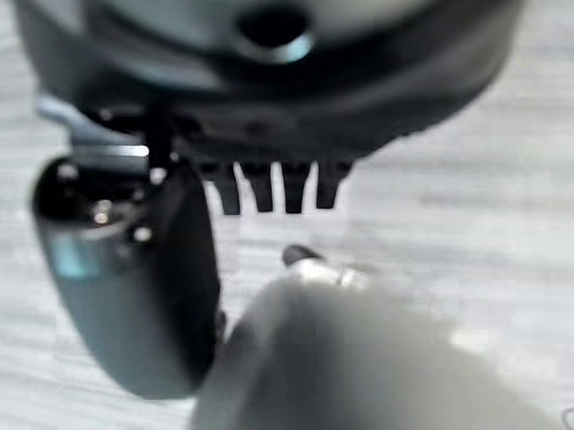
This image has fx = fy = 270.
**Question:** How far does the camera sit from the spot at (x=493, y=210)? In cm, please.
**Answer:** approx. 51.8 cm

**Question:** Identify whichever of the spot at (x=221, y=230) and the spot at (x=286, y=374) lies farther from the camera.
**Answer:** the spot at (x=221, y=230)

**Question:** Identify the one closer to the camera: the spot at (x=395, y=47) or the spot at (x=387, y=219).
**Answer:** the spot at (x=395, y=47)

**Question:** Please report the distance between the lens and the spot at (x=339, y=403). In cm, please.
**Answer:** approx. 6.9 cm

